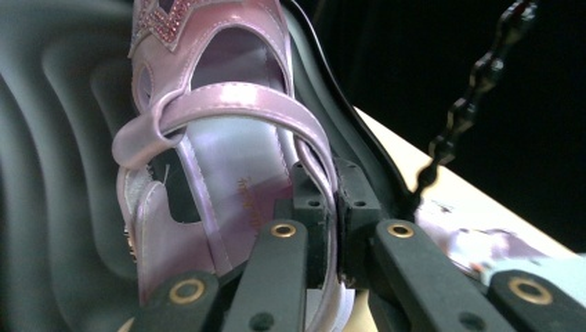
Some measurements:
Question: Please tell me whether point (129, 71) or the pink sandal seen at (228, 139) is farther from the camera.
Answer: Point (129, 71).

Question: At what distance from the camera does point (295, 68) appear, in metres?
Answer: 0.282 m.

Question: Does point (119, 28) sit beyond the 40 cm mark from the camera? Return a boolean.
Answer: False

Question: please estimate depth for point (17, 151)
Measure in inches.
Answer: 6.4 in.

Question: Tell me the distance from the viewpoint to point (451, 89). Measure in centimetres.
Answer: 109.1 cm.

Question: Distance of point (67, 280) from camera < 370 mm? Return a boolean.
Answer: True

